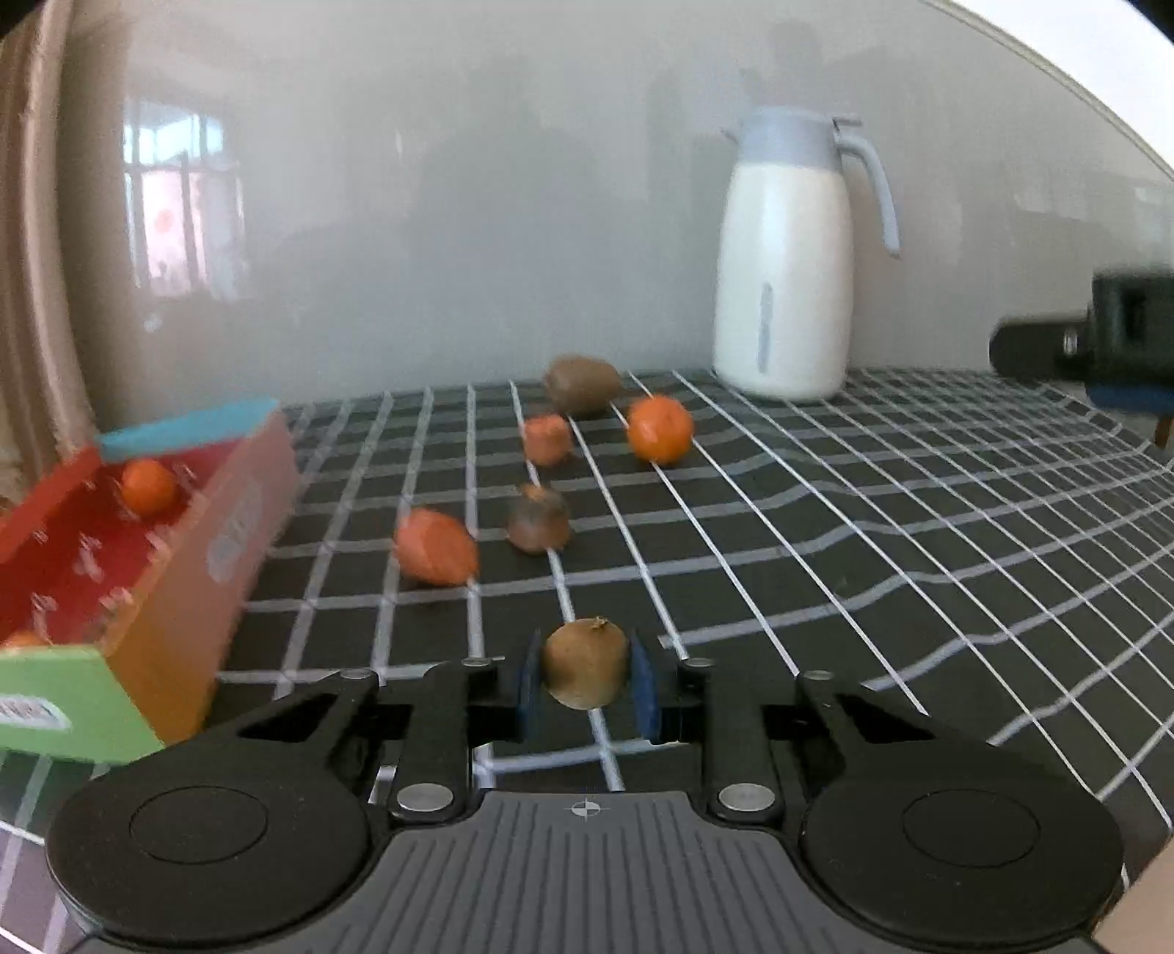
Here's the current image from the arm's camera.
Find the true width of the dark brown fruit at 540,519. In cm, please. 3 centimeters, roughly.
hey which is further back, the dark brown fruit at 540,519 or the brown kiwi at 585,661 It would be the dark brown fruit.
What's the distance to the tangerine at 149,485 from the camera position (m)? I'd estimate 0.27 meters.
